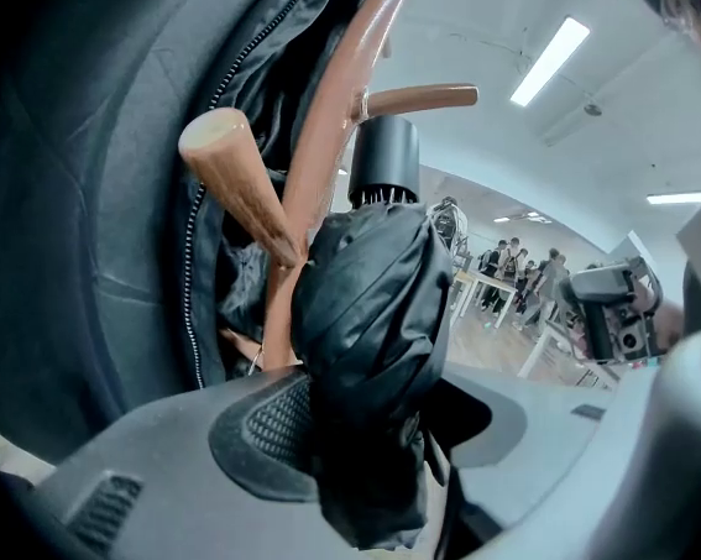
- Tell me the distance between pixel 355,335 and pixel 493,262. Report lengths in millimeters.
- About 4726 mm.
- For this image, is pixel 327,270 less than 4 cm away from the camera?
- No.
